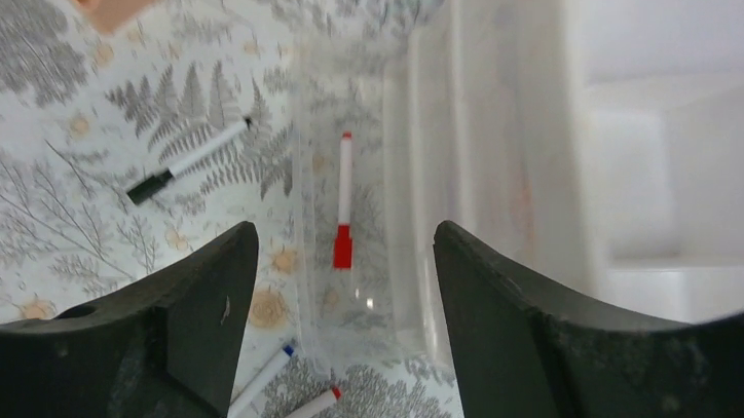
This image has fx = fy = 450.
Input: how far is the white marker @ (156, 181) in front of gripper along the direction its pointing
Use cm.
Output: 12.2 cm
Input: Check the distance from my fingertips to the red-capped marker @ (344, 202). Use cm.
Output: 19.2 cm
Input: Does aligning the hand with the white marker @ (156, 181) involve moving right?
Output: no
